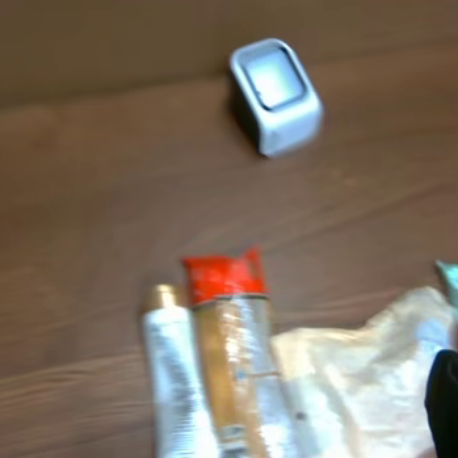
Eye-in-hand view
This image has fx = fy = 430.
(1) How far into the scene is the white bottle at <185, 437>, counting from the camera? [mm] Just the number.
Solution: 380
(2) Figure out if the end effector must move up or down in its own image frame to point at the white bottle at <185, 437>.
Solution: down
(3) how far is the white bottle at <185, 437> off the gripper centerline, left or right? [mm] Just the number. Count right as positive.
Solution: -8
